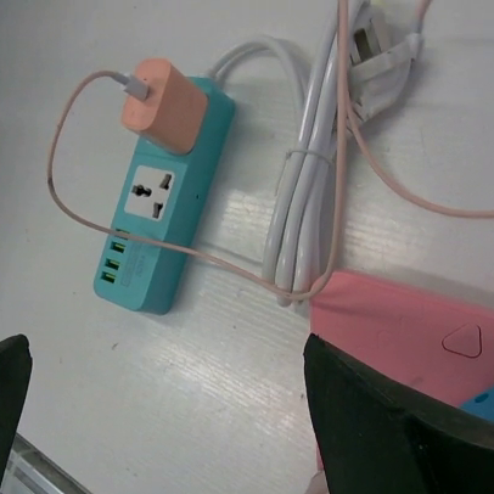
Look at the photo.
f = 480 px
how far r the fingers from the teal power strip
(Unit: mm) Tell me briefly. 182 mm away.
